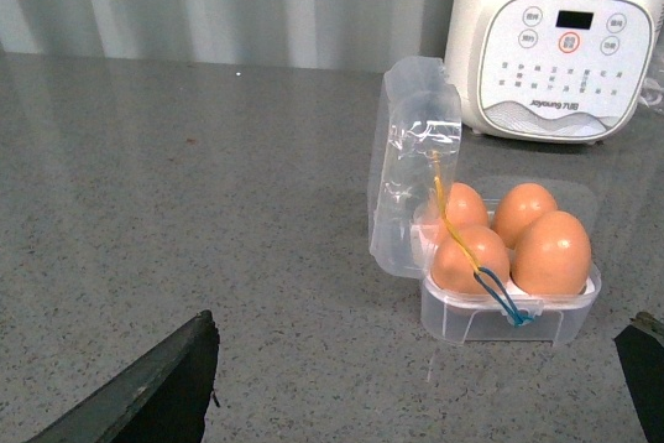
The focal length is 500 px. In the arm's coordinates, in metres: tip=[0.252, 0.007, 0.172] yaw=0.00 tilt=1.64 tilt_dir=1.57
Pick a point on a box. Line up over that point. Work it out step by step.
Box: at (511, 316)
Where the gripper would land: below the picture
Offset right in the picture ~ 0.067 m
Offset up in the picture ~ 0.131 m
Picture right, in the arm's axes = (cos(yaw), sin(yaw)) = (cos(0.00), sin(0.00)) = (1.000, 0.000)
Picture up, in the arm's axes = (-sin(yaw), cos(yaw)) = (0.000, 1.000)
Move = offset right * picture right + offset up * picture up = 0.067 * (1.000, 0.000) + 0.131 * (0.000, 1.000) = (0.067, 0.131) m
New position = tip + move = (0.252, 0.007) + (0.067, 0.131) = (0.319, 0.138) m
Length of the move = sqrt(0.067**2 + 0.131**2) = 0.147 m
Already lined up (within 0.02 m)? 0.147 >= 0.02, so no
